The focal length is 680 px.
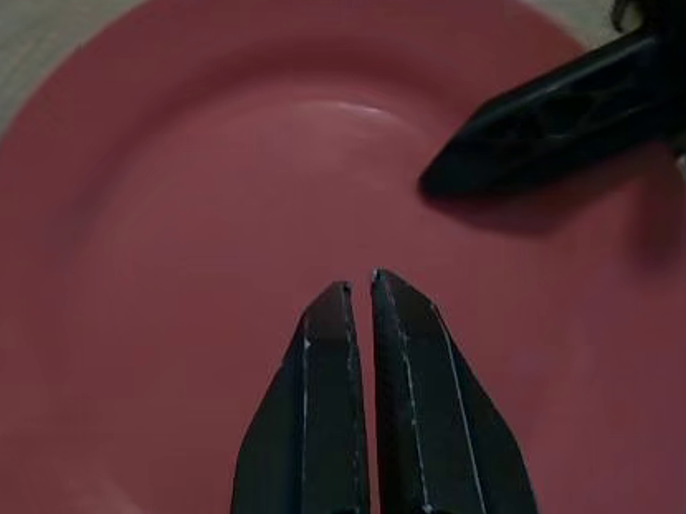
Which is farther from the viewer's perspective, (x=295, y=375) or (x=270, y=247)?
(x=270, y=247)

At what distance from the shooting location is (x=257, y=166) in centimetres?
20.9

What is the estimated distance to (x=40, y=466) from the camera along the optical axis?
162 mm

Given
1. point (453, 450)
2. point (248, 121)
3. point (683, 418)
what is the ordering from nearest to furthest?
point (453, 450) → point (683, 418) → point (248, 121)

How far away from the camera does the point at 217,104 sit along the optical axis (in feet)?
0.70

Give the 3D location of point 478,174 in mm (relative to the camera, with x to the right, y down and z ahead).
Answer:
(37, -23, 183)

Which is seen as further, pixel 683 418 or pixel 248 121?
pixel 248 121

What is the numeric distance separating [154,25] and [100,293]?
0.270 ft

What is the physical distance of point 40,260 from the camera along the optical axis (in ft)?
0.62

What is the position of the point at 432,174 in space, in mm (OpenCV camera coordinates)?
(25, -24, 191)

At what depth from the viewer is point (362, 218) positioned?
200mm

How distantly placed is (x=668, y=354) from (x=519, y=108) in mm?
68

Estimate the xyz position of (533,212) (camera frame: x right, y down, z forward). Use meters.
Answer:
(0.052, -0.013, 0.189)

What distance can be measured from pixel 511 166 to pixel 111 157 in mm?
118

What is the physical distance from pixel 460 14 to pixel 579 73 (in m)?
0.04

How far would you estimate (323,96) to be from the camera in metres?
0.21

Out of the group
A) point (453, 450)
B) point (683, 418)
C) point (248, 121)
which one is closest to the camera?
point (453, 450)

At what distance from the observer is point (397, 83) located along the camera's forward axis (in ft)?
0.68

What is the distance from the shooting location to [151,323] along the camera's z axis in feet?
0.62

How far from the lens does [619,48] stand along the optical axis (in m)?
0.16

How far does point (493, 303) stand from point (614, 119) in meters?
0.06

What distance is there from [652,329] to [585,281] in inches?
0.78

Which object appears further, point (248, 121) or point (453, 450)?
point (248, 121)
